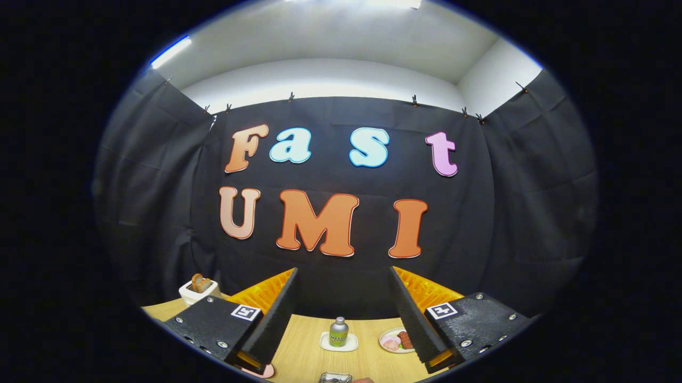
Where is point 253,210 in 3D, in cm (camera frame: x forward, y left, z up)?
(77.4, 45.0, -6.7)

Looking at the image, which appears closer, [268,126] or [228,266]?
[228,266]

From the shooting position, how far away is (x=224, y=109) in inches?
40.66

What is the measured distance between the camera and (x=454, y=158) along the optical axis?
2.639ft

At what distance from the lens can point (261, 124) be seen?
34.52 inches

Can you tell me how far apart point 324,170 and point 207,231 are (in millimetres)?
794

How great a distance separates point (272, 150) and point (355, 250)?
0.699 meters

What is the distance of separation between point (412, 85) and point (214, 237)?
110.70 inches

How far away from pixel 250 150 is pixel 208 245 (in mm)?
685

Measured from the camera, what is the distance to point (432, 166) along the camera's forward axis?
2.601 ft

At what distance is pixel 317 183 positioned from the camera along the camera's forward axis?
783 millimetres

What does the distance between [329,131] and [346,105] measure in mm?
255

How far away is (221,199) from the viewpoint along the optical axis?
79.0 cm

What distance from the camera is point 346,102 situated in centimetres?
89.9

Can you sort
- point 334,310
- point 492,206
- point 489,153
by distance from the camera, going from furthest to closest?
1. point 489,153
2. point 492,206
3. point 334,310

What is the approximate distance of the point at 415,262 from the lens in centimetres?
70.4

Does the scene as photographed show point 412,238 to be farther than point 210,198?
No

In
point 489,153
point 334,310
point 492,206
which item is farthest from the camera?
point 489,153

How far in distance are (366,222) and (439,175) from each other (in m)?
0.464

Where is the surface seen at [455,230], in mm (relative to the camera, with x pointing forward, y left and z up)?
(734, -549, -181)

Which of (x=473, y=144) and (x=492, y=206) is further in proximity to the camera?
(x=473, y=144)

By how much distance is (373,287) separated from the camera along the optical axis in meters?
0.690

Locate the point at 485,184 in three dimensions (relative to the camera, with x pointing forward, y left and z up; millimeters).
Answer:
(769, -806, 94)
